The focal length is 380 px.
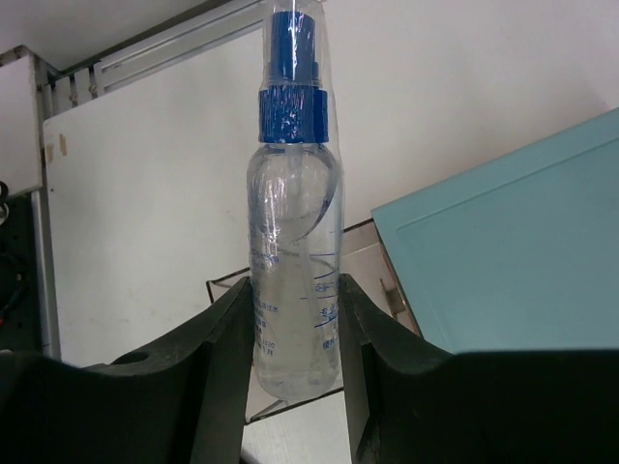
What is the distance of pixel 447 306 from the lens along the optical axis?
0.586 ft

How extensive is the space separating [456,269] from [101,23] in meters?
0.56

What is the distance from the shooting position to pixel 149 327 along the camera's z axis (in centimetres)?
37.0

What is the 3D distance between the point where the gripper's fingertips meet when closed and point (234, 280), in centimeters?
22.5

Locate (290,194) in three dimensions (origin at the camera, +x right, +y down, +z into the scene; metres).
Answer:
(-0.006, -0.012, 0.115)

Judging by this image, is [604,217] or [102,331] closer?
[604,217]

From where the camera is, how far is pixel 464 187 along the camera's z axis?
0.19 meters

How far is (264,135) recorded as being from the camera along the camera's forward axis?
117 mm

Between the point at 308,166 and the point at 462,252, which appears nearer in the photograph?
the point at 308,166

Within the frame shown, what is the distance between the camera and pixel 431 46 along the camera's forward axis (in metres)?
0.37

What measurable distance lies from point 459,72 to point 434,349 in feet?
1.16

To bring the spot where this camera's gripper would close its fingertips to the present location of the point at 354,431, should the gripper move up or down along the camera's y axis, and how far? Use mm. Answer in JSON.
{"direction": "down", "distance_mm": 30}

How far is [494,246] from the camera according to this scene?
18.0cm

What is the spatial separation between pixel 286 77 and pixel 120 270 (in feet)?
1.14

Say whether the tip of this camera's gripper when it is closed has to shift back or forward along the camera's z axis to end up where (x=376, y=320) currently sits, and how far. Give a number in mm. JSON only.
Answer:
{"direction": "back", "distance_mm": 53}

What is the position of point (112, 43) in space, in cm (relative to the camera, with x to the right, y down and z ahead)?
(-28.0, -26.9, 53.2)

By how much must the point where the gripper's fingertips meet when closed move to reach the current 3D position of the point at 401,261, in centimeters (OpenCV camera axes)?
(4.9, -0.6, 3.8)

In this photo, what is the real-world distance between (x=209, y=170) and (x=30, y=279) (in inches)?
8.87

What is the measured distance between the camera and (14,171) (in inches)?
17.63

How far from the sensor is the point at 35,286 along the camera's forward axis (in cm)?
40.3

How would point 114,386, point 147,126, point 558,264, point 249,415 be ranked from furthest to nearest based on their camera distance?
1. point 147,126
2. point 249,415
3. point 558,264
4. point 114,386

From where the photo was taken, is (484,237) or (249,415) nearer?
(484,237)

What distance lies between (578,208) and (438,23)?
0.28 m

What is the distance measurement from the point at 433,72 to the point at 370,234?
169 millimetres

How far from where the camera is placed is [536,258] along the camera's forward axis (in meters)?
0.17

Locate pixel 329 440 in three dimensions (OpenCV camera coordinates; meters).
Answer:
(0.015, 0.169, 0.312)

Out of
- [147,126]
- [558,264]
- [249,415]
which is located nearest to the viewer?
[558,264]
